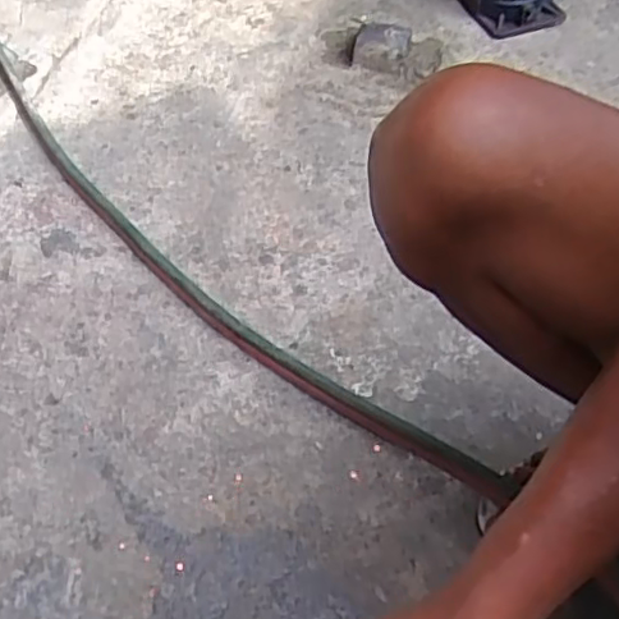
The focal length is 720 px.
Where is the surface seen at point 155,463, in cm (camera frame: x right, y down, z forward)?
(-13.7, 13.5, 64.8)

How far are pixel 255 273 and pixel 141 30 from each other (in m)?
0.449

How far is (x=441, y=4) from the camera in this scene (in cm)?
100.0

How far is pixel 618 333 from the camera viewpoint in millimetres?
401

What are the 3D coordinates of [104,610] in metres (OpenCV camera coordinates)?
(-0.163, 0.236, 0.586)

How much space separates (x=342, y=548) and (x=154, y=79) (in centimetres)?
62.3

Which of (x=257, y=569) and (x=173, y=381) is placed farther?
(x=173, y=381)

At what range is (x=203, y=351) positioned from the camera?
0.710 meters

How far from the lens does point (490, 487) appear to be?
622 mm

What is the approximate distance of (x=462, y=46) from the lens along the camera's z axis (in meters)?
0.969

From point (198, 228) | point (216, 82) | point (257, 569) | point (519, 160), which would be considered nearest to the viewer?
point (519, 160)

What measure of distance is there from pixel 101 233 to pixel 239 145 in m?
0.202

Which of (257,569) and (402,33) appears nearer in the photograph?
(257,569)

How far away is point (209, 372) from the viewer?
0.698 meters

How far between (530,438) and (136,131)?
556mm

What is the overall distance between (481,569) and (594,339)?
0.136 meters

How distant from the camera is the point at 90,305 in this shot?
73.3 centimetres

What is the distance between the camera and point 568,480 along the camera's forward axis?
359mm

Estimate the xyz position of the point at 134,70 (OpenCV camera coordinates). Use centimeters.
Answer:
(-23.3, -31.8, 92.4)

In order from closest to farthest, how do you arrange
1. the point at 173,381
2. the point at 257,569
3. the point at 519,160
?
the point at 519,160, the point at 257,569, the point at 173,381

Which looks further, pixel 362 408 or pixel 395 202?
pixel 362 408

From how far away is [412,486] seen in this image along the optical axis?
0.648m

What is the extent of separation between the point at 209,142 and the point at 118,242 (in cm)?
18.0
